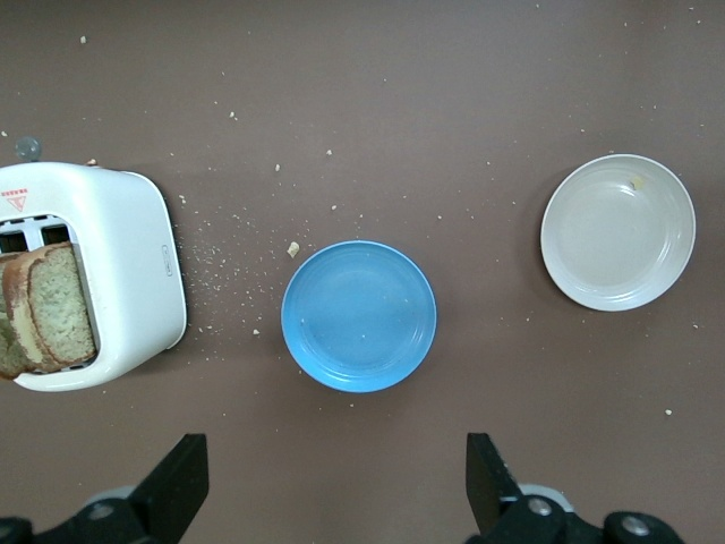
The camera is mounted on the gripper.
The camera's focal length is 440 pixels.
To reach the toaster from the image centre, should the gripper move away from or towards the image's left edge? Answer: Towards
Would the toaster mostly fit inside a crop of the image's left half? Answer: Yes
